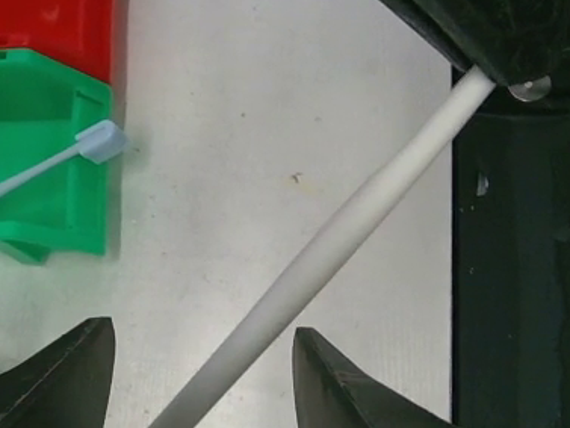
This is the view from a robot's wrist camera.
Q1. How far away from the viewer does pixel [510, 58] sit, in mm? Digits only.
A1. 124

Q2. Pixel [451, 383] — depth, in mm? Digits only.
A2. 387

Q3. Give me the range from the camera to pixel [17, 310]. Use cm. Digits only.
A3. 38.9

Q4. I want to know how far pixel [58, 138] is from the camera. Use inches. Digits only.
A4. 16.7

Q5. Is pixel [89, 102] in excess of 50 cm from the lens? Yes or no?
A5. No

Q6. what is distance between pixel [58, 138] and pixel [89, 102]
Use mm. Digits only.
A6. 50

